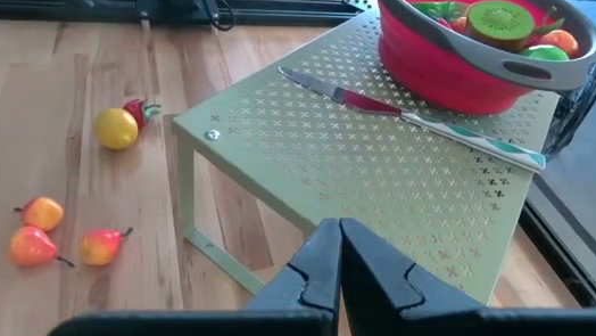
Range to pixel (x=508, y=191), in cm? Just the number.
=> 26.8
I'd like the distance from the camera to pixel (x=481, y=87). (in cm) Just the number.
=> 27.4
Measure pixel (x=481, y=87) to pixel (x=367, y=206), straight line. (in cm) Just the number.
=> 13.3
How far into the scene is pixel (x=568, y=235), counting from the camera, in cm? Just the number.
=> 163.4
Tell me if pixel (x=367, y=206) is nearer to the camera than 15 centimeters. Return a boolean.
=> False
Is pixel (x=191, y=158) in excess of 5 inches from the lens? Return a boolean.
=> True
